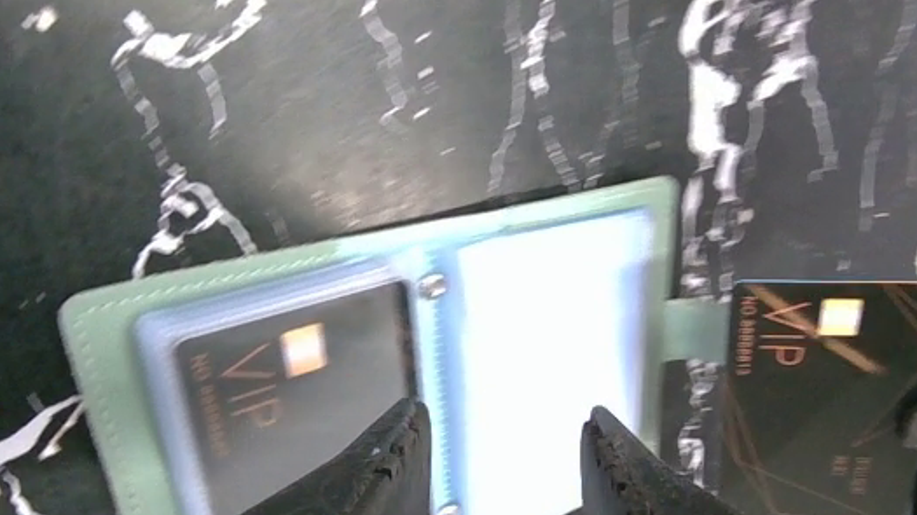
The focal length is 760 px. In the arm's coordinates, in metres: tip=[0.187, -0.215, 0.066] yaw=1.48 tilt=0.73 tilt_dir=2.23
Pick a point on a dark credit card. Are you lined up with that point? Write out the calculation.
Dark credit card: pixel (839, 344)
Spot straight below the gripper: (399, 335)
Gap right in the picture ≈ 0.090 m
Gap up in the picture ≈ -0.002 m
Picture right, in the arm's axes = (cos(yaw), sin(yaw)) = (cos(1.48), sin(1.48)) = (0.091, 0.996)
Picture up, in the arm's axes = (-sin(yaw), cos(yaw)) = (-0.996, 0.091)
Move = gap right × picture right + gap up × picture up = 0.090 × (0.091, 0.996) + (-0.002) × (-0.996, 0.091) = (0.010, 0.089) m
Goal = tip + move = (0.187, -0.215) + (0.010, 0.089) = (0.197, -0.126) m
Length of the move = √(0.010² + 0.089²) = 0.090 m
Lined up (within 0.02 m)? 0.090 ≥ 0.02, so no
